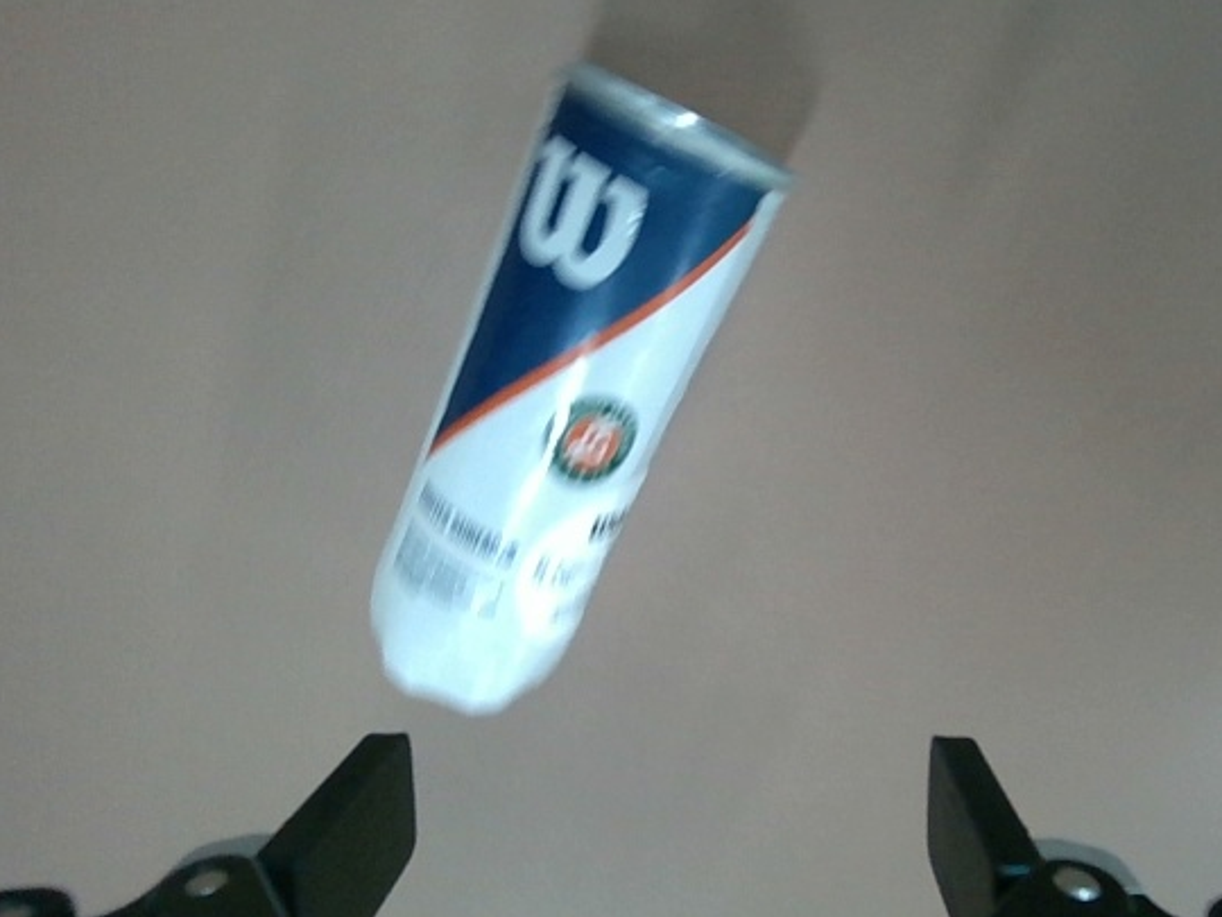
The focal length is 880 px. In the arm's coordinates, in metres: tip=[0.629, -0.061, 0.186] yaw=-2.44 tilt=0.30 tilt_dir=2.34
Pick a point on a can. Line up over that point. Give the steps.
Can: at (641, 211)
Spot straight below the gripper: (687, 437)
Error right in the image ≈ -0.008 m
Error up in the image ≈ 0.093 m
Image right, in the arm's axes = (cos(yaw), sin(yaw)) = (cos(-2.44), sin(-2.44)) = (-0.764, -0.645)
Image up, in the arm's axes = (-sin(yaw), cos(yaw)) = (0.645, -0.764)
Move = error right · image right + error up · image up = -0.008 · (-0.764, -0.645) + 0.093 · (0.645, -0.764) = (0.066, -0.066) m
Goal = tip + move = (0.629, -0.061) + (0.066, -0.066) = (0.695, -0.127) m
Length of the move = √(0.066² + (-0.066)²) = 0.093 m
Lined up to begin with (within 0.02 m)? 0.093 ≥ 0.02, so no
